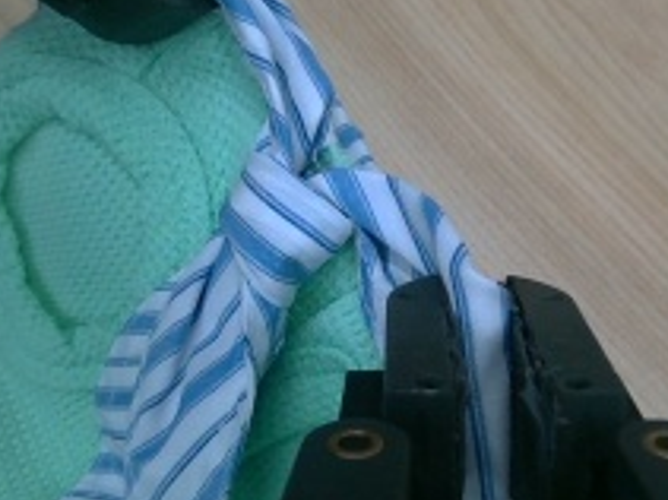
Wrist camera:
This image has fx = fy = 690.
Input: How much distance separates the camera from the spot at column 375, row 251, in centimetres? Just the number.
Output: 9.8
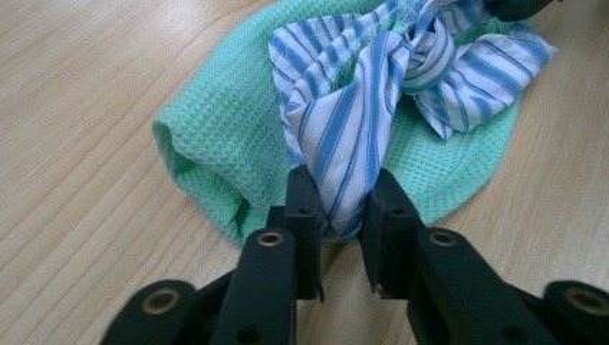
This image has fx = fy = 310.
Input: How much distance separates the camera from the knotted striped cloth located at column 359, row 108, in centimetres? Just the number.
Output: 8.9
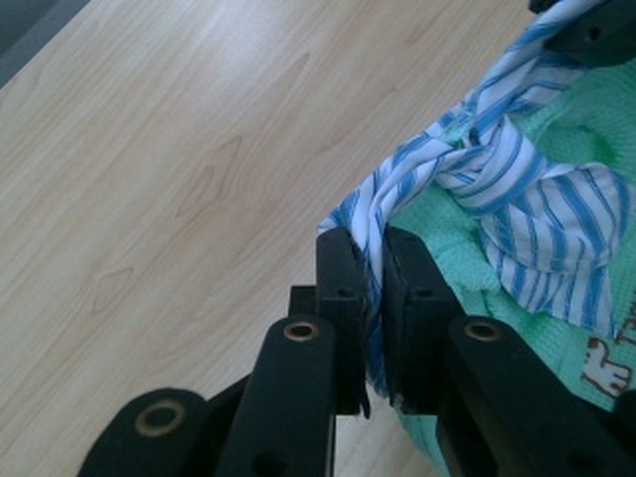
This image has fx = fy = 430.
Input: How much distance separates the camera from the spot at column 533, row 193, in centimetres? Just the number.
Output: 10.3
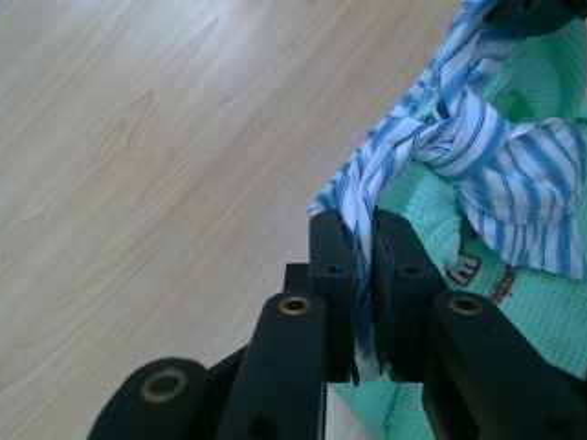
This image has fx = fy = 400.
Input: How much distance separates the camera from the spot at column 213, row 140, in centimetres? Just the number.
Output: 23.3
